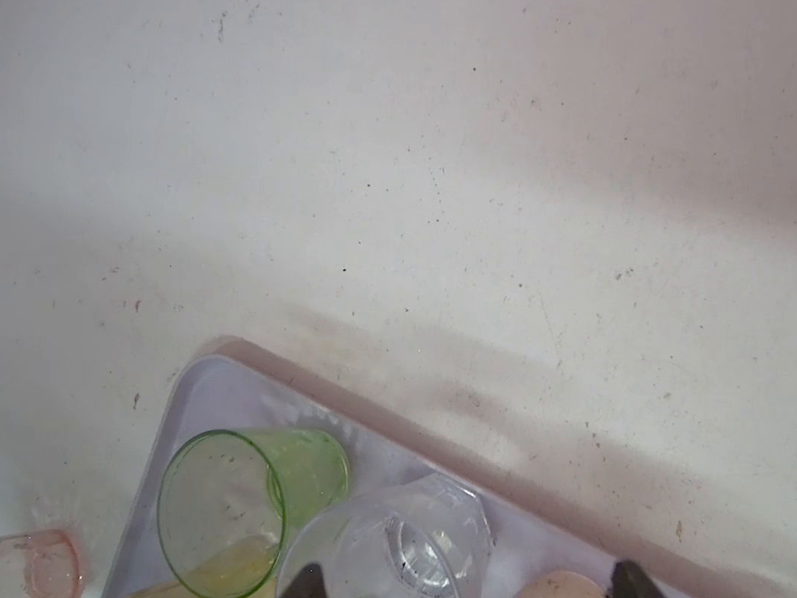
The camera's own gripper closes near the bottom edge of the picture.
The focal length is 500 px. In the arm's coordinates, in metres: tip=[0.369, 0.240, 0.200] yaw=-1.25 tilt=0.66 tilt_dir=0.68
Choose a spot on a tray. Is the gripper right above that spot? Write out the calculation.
Tray: at (222, 394)
Spot straight below the gripper: (558, 458)
Error right in the image ~ -0.219 m
Error up in the image ~ 0.029 m
Image right, in the arm's axes = (cos(yaw), sin(yaw)) = (cos(-1.25), sin(-1.25)) = (0.315, -0.949)
Image up, in the arm's axes = (-sin(yaw), cos(yaw)) = (0.949, 0.315)
Move = error right * image right + error up * image up = -0.219 * (0.315, -0.949) + 0.029 * (0.949, 0.315) = (-0.041, 0.217) m
New position = tip + move = (0.369, 0.240) + (-0.041, 0.217) = (0.328, 0.457) m
Distance to move = sqrt((-0.041)**2 + 0.217**2) = 0.221 m
Lined up (within 0.02 m)? 0.221 >= 0.02, so no
